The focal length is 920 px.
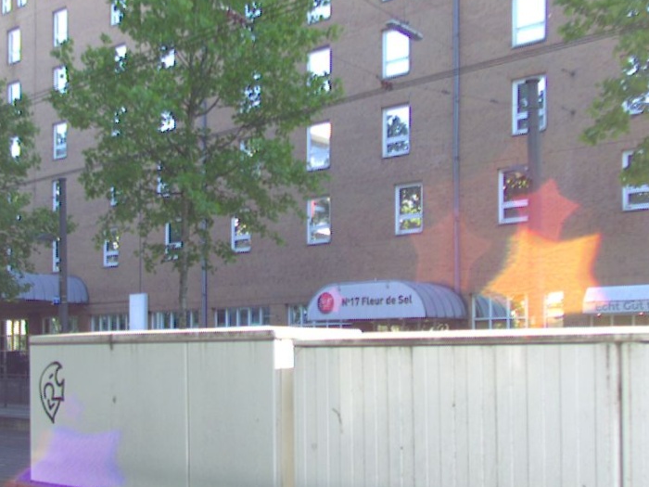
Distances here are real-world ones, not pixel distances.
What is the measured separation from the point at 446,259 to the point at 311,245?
5.76 meters

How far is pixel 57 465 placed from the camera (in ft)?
45.7

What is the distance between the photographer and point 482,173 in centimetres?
3180

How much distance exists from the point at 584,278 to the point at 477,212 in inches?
165

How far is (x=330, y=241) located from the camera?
3504cm

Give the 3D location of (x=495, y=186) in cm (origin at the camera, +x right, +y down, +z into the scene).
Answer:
(541, -169, 3148)

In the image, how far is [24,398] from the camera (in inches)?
113

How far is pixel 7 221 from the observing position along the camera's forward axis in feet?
94.1

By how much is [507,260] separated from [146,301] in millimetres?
16815

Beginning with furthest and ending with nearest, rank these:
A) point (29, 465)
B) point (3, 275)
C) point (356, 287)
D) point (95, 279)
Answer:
point (95, 279), point (356, 287), point (3, 275), point (29, 465)

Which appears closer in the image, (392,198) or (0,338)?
(392,198)

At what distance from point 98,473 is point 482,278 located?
2044cm

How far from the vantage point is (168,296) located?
130 feet

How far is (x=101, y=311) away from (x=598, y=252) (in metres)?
22.7

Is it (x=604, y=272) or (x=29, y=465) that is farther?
(x=604, y=272)

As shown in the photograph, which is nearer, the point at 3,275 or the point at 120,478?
the point at 120,478

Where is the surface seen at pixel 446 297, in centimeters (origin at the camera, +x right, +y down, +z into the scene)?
(385, 175, 3086)

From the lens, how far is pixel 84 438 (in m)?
18.9

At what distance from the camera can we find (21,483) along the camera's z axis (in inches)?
455

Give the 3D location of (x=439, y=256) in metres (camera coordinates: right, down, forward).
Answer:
(3.82, 0.47, 32.38)

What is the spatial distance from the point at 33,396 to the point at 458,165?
30.0m

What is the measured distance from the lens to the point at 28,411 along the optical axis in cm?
292

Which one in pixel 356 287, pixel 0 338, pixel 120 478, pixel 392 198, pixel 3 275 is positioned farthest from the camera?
pixel 0 338
